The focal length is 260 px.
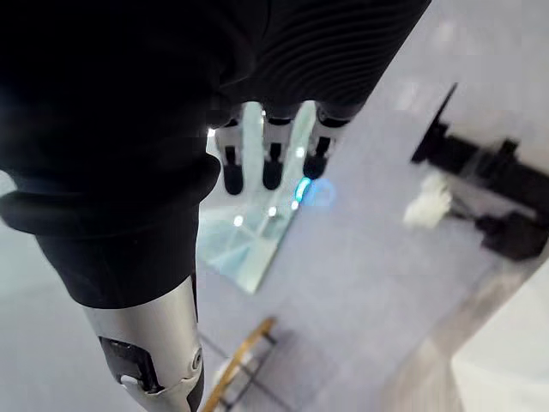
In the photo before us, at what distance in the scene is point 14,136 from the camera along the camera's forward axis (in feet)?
0.129

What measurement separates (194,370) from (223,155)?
0.323ft

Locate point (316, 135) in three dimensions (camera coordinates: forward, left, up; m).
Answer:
(0.124, -0.024, 0.039)

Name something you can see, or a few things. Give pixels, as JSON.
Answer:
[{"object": "faucet", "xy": [480, 163]}]

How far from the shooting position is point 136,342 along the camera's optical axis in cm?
7.0

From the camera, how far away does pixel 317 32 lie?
0.055 metres

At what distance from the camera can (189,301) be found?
74 mm

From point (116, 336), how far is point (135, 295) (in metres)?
0.015

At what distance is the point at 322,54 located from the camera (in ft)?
0.197

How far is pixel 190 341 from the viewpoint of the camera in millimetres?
80

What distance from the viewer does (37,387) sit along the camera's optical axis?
84.1cm

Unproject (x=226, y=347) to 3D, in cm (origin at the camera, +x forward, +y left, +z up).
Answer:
(69.4, 10.9, -35.0)

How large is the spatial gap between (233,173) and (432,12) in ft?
1.375

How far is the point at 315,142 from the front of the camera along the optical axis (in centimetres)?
12.9

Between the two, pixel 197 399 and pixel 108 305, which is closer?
pixel 108 305

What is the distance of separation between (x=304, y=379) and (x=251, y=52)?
2.192ft

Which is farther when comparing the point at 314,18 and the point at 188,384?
the point at 188,384
